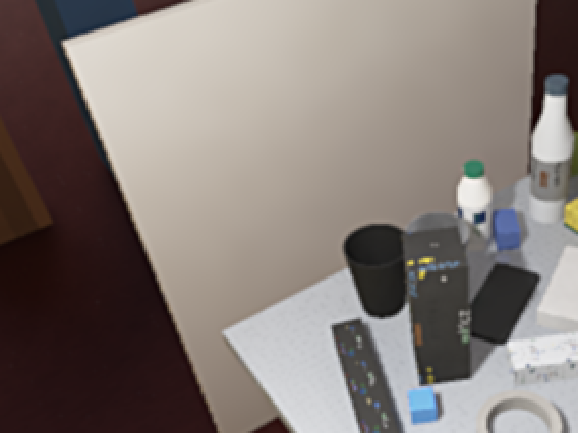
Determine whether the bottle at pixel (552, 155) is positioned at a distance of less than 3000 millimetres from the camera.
yep
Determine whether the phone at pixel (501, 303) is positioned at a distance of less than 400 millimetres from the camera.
nope
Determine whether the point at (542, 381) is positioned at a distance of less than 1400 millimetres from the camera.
yep
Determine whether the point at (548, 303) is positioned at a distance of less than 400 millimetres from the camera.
nope
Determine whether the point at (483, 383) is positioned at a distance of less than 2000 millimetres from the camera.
yep
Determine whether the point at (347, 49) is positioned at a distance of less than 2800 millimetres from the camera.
yep
